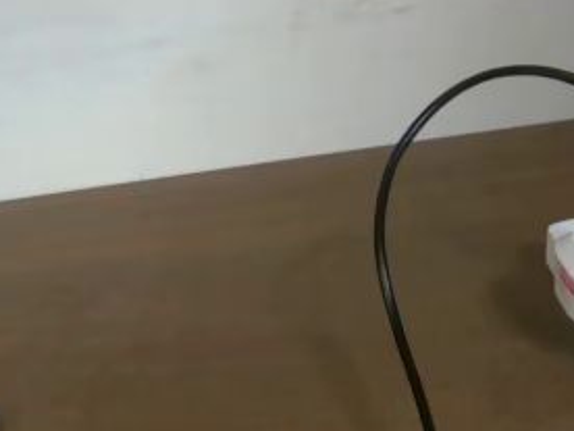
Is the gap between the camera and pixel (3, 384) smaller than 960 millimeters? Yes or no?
Yes.
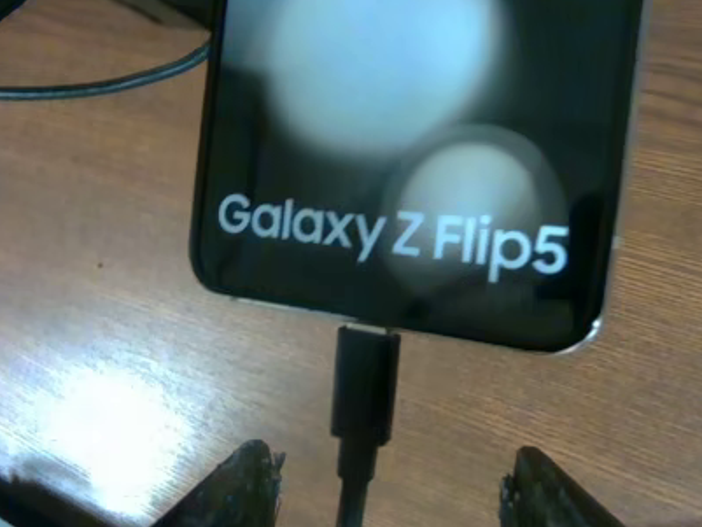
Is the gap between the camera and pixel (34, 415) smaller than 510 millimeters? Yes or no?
Yes.
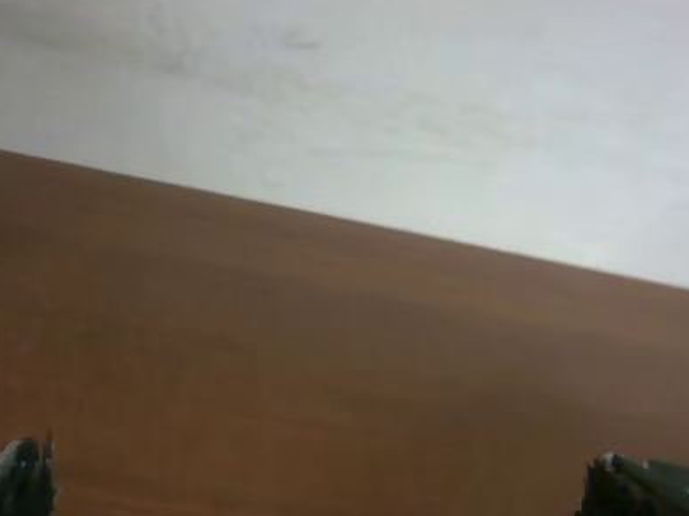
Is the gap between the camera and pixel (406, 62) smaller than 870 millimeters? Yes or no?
Yes.
